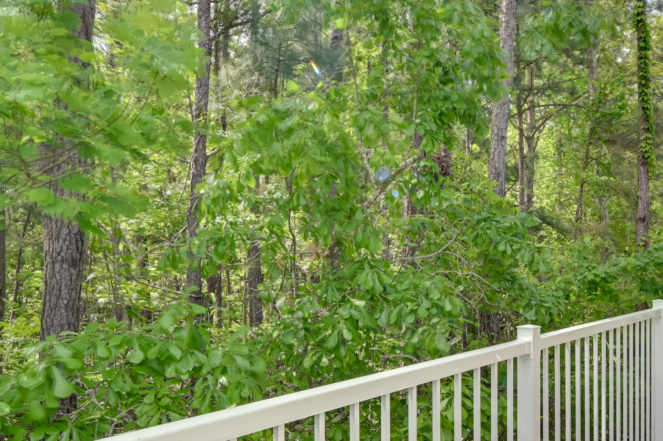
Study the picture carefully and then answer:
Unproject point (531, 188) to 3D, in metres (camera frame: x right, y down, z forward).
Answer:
(5.08, -0.82, 16.70)

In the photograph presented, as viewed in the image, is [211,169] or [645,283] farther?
[645,283]

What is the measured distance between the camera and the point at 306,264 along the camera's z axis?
4.96 m

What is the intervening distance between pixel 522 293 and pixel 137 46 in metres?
3.09

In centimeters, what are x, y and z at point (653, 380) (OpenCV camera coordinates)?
(193, 96, 376)

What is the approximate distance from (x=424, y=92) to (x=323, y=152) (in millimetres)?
1298

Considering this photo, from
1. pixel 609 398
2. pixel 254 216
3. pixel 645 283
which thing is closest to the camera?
pixel 609 398

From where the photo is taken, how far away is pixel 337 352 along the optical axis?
3955 mm

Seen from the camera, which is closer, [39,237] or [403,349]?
[403,349]

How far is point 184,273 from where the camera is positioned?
6.89 meters

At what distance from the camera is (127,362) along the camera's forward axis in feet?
11.2

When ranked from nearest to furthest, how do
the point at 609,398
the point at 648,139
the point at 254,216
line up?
1. the point at 609,398
2. the point at 254,216
3. the point at 648,139

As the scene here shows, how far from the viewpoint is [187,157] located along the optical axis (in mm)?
5481

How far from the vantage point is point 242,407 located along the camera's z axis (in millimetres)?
1265

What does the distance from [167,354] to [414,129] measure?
2186 millimetres

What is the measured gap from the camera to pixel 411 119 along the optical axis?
193 inches

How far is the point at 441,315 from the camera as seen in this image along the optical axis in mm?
3922

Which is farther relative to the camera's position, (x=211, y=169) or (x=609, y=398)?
(x=211, y=169)

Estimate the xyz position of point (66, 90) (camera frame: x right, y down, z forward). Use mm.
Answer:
(-1061, -521, 3066)

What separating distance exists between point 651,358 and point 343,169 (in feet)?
7.10

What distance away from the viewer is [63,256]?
203 inches

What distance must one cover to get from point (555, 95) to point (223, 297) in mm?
8939

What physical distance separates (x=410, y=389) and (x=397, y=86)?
3420 millimetres
